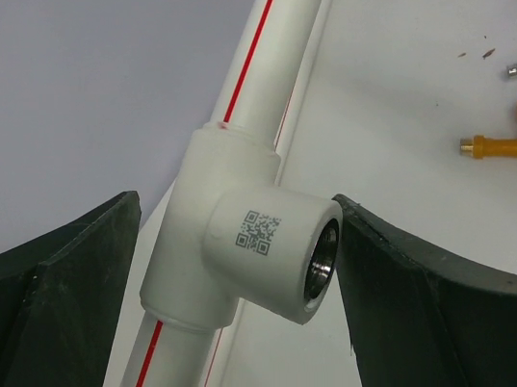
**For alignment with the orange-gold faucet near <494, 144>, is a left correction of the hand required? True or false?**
false

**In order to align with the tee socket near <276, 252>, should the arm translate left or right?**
right

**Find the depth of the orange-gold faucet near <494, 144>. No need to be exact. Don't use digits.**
forty centimetres

